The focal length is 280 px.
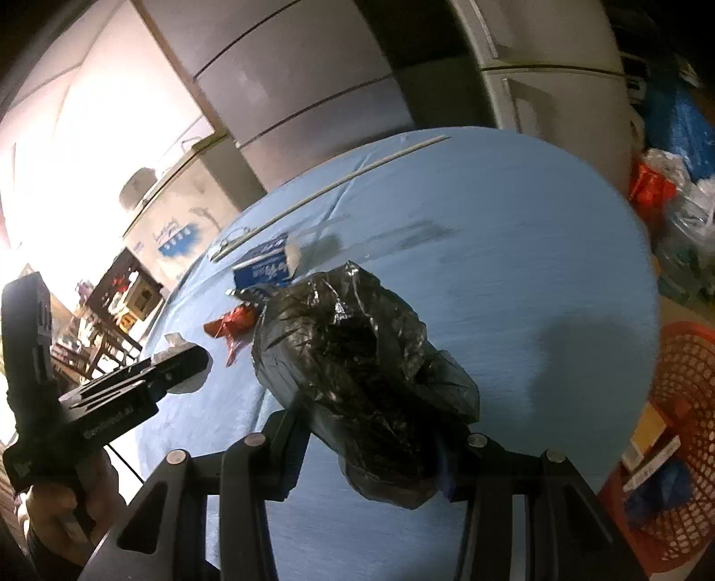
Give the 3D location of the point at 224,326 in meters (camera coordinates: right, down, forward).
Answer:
(-0.170, 0.019, 0.311)

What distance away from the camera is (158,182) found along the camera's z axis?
0.894 metres

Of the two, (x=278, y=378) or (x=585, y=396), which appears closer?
(x=278, y=378)

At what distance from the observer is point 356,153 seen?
60.7cm

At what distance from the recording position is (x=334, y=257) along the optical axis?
12.70 inches

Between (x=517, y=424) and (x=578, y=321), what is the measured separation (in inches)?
3.50

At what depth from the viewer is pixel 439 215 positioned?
28.1 cm

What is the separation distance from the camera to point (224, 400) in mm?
273

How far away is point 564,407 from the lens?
0.135 meters

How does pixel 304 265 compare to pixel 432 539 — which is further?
pixel 304 265

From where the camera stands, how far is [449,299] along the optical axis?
21.7 centimetres

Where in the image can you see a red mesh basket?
[670,429]

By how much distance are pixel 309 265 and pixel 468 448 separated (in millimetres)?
299

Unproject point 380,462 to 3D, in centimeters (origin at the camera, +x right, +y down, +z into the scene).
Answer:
(0.7, 5.0, 8.1)

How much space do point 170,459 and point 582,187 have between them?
0.388 metres

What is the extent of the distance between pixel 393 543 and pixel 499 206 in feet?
1.033

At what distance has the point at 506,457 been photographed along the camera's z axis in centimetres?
6.4

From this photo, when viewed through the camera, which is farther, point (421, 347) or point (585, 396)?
point (585, 396)

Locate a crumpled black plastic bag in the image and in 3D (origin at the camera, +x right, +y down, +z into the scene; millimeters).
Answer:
[362, 375], at (0, 21, 88)
